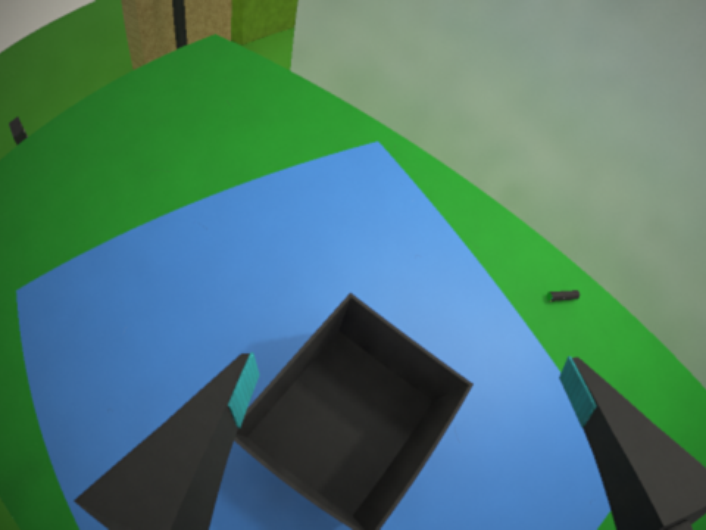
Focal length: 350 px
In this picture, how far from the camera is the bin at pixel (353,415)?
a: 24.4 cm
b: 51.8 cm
a
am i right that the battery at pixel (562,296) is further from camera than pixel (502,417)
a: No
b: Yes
b
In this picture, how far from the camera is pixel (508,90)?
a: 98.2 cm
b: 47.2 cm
b
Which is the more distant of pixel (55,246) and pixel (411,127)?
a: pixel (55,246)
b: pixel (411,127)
b
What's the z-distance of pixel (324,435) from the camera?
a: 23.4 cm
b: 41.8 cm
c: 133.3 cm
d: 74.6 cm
a
